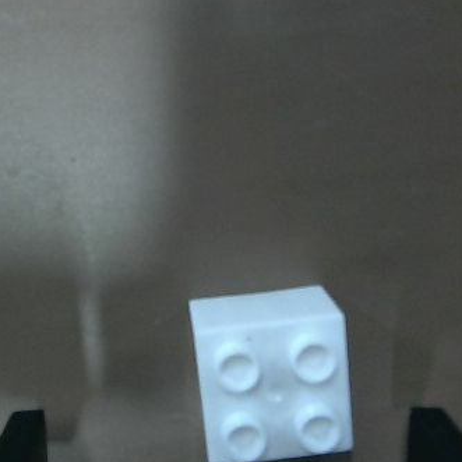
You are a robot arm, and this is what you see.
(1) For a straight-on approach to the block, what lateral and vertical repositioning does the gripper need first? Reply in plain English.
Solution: 0.8 cm right and 2.5 cm up in the end effector's frame.
